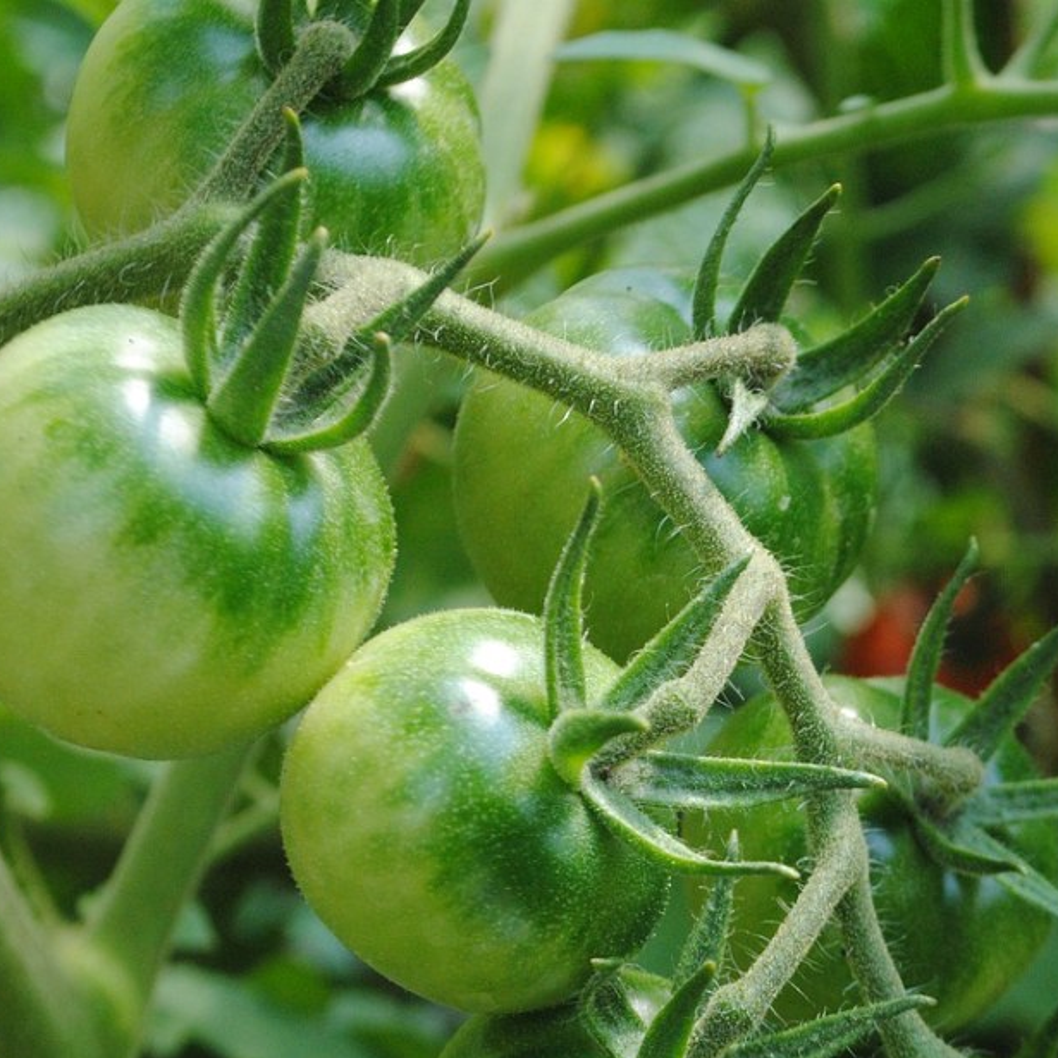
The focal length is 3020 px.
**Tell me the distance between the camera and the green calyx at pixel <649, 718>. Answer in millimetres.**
267mm

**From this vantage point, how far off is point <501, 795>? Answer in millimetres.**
269mm

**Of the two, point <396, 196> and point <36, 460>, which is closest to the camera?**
point <36, 460>

